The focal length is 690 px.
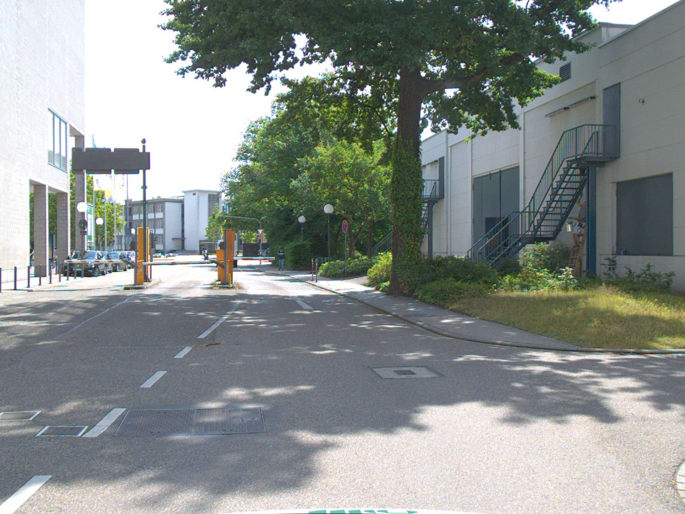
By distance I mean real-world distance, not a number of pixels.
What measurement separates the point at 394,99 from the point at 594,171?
7.53 meters

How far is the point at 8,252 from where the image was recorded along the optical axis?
30.5 m

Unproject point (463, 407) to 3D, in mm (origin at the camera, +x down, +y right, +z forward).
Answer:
(1397, 1177, 6797)

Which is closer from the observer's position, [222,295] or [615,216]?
[222,295]

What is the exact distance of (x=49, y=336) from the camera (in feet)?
37.7

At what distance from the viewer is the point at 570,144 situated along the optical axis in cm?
2591

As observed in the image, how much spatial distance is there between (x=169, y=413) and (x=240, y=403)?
2.43 feet

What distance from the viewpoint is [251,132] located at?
245ft

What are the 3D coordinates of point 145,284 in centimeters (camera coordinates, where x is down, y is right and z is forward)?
(99, -745, 2604)

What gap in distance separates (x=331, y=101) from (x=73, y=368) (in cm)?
1795

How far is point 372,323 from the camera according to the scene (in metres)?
13.9

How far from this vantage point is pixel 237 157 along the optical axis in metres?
72.6

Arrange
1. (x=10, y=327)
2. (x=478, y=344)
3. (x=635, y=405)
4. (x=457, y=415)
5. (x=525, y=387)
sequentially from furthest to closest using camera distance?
(x=10, y=327), (x=478, y=344), (x=525, y=387), (x=635, y=405), (x=457, y=415)

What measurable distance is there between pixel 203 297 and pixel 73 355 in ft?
35.1

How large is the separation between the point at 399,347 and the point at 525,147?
21012 millimetres

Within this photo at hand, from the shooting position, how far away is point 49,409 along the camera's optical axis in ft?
21.3

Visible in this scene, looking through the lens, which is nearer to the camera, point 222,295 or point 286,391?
point 286,391

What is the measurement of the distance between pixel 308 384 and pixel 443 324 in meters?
6.17

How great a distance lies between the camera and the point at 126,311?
1587 centimetres

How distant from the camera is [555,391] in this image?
7.53m

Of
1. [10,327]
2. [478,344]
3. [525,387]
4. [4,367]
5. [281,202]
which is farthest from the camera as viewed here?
[281,202]

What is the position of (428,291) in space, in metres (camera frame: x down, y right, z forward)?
(0.93, 2.40, 19.32)

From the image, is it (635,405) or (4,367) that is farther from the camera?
(4,367)
